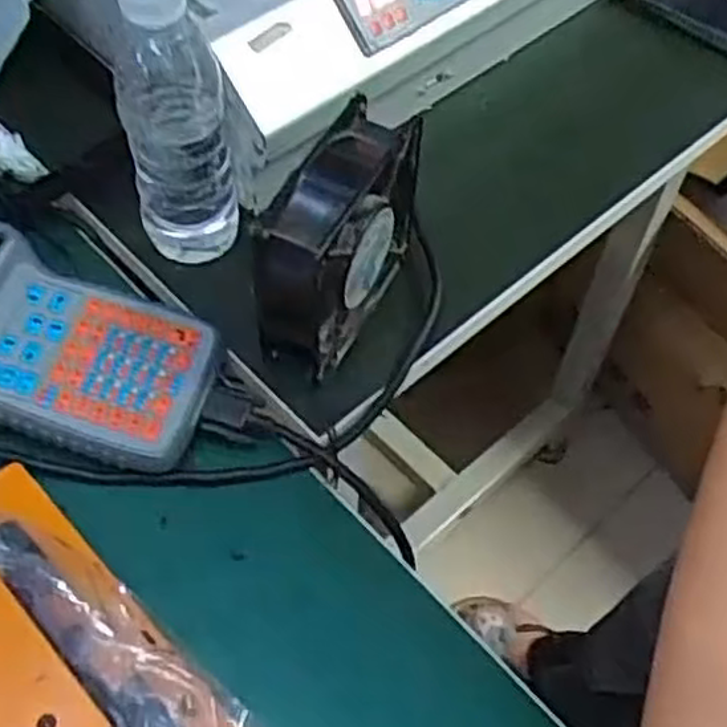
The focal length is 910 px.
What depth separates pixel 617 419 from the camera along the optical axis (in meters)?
1.429

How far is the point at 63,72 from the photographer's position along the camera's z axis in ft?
2.247

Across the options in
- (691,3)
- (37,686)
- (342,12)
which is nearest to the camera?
(37,686)

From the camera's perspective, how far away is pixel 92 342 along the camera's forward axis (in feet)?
1.663

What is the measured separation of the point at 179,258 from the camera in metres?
0.570

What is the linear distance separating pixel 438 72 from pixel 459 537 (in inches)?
30.72

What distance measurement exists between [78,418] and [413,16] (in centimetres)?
32.0

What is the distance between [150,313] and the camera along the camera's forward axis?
20.56 inches

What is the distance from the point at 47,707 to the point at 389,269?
0.313 m

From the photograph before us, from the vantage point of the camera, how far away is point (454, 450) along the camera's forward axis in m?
1.174

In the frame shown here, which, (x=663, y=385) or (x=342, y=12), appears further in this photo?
(x=663, y=385)

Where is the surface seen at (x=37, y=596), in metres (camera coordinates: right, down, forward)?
(-0.149, 0.107, 0.417)

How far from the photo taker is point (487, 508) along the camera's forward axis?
1304 mm

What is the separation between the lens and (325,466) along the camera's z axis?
51.0cm

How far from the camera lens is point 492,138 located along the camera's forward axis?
66.9 cm

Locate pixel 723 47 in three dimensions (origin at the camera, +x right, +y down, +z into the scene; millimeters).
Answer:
(290, -255, 729)

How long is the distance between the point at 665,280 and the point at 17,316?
2.834 feet

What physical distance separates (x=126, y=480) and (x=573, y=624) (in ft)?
2.736

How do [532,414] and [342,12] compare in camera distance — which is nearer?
[342,12]

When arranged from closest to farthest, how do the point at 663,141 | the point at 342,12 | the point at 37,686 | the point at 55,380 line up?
1. the point at 37,686
2. the point at 55,380
3. the point at 342,12
4. the point at 663,141

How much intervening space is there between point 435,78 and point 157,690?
0.445 m

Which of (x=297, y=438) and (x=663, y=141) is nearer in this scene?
(x=297, y=438)

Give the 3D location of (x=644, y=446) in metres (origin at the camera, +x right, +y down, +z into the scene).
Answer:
(0.422, 0.125, 1.363)
